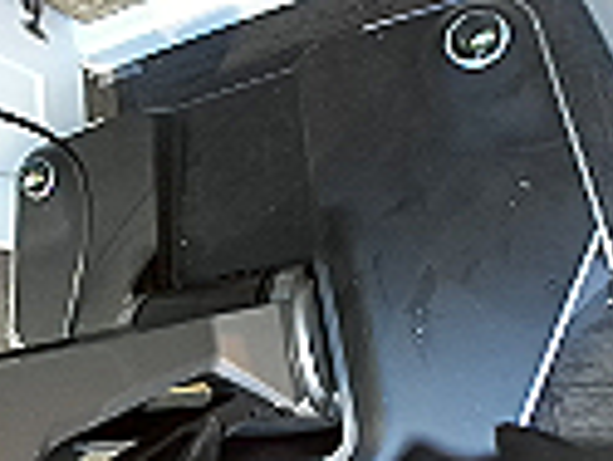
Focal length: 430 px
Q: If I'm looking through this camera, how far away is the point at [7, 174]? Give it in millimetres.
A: 623 mm.
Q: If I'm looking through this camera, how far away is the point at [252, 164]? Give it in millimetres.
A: 511 mm.
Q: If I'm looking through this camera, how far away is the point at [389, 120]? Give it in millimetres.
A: 435 mm.
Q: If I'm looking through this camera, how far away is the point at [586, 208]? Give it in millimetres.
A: 370 mm.
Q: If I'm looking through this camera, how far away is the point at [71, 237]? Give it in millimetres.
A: 528 mm.
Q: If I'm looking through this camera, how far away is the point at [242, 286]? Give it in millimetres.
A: 370 mm.
